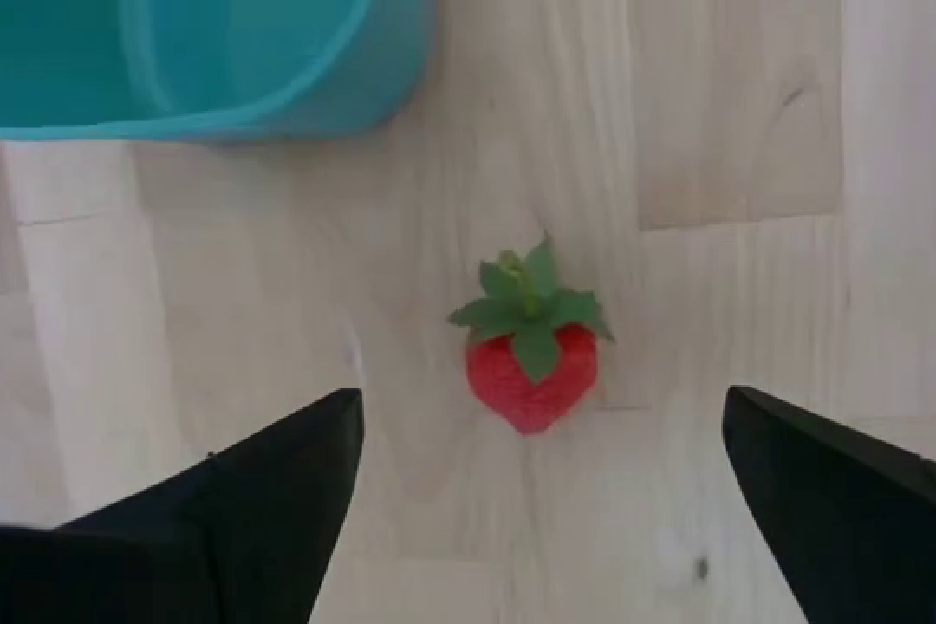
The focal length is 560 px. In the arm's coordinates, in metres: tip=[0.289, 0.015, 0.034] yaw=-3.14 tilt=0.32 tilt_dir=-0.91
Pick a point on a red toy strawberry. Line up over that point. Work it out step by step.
Red toy strawberry: pixel (527, 363)
Going straight down, the gripper lands at: (548, 394)
Error right in the image ≈ -0.004 m
Error up in the image ≈ 0.007 m
Image right, in the arm's axes = (cos(yaw), sin(yaw)) = (cos(-3.14), sin(-3.14)) = (-1.000, -0.002)
Image up, in the arm's axes = (-sin(yaw), cos(yaw)) = (0.002, -1.000)
Move = error right · image right + error up · image up = -0.004 · (-1.000, -0.002) + 0.007 · (0.002, -1.000) = (0.004, -0.007) m
Target = tip + move = (0.289, 0.015) + (0.004, -0.007) = (0.293, 0.008) m
Length of the move = √(0.004² + (-0.007)²) = 0.008 m
Already lined up (within 0.02 m)? 0.008 < 0.02, so yes
